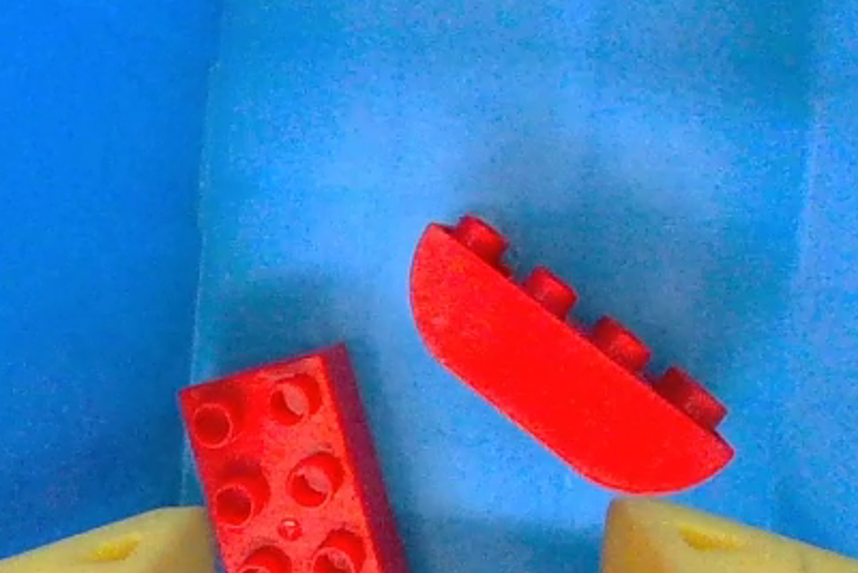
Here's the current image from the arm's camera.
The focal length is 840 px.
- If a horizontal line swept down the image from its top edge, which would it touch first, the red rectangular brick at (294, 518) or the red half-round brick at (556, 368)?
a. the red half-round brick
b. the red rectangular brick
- a
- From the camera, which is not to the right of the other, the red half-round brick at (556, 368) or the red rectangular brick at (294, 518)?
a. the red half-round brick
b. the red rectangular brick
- b
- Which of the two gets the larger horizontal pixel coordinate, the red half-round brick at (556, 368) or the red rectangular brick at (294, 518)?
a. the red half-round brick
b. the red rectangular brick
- a
